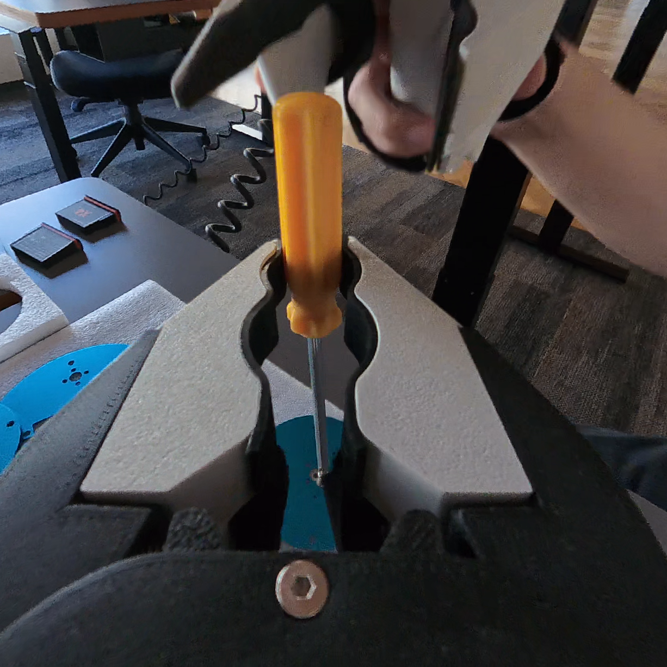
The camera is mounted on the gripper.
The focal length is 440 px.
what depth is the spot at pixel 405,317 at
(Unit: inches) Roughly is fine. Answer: ~4 inches
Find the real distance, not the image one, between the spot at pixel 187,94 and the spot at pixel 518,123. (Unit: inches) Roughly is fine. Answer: ~7 inches
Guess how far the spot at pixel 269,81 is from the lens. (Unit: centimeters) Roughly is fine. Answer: ~13 centimeters
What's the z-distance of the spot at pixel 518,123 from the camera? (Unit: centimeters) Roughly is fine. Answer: ~22 centimeters
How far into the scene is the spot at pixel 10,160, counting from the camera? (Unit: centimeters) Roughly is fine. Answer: ~192 centimeters
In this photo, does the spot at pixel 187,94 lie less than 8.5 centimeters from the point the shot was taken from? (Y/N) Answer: N
